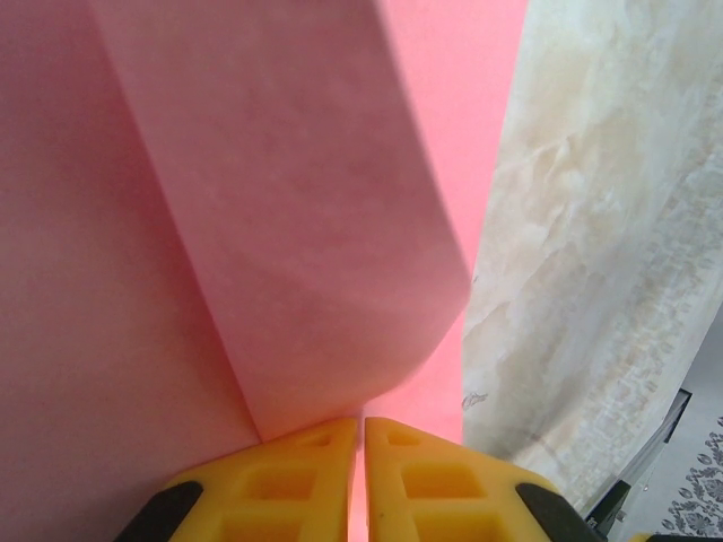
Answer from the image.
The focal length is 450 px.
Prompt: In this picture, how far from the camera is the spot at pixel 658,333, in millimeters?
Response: 271 mm

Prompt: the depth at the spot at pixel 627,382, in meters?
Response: 0.267 m

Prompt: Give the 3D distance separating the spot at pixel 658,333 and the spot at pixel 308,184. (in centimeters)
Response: 29.2 cm

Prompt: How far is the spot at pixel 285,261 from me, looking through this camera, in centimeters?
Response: 6.1 cm

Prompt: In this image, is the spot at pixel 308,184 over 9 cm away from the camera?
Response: no

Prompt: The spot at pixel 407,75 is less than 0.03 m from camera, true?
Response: no

